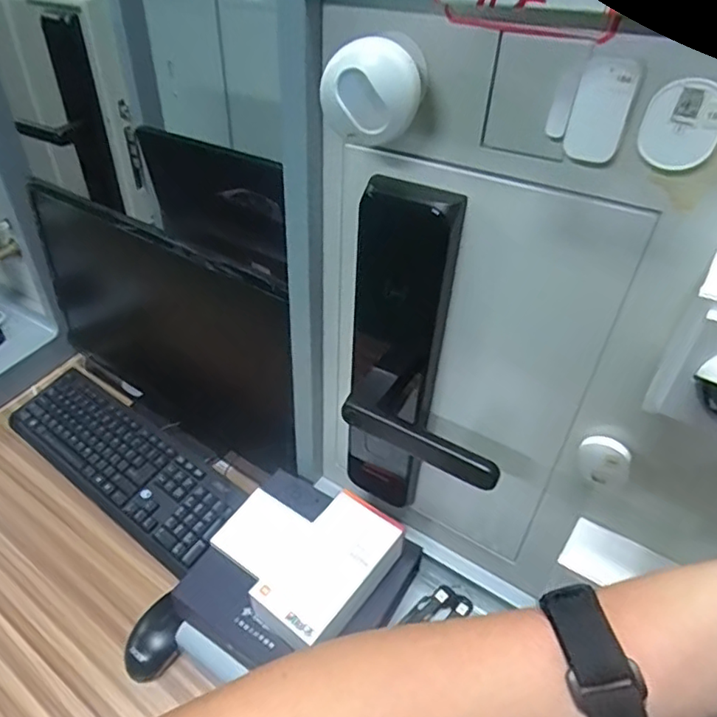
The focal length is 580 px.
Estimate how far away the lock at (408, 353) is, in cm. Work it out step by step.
Opposite edges: (371, 179), (411, 503)
Actual size ≈ 28.2 cm
Size in the image = √((411 − 371)² + (503 − 179)²) = 326 px
Depth = focal length × actual size / size in the image = 580 × 28.2 / 326 = 50.2 cm
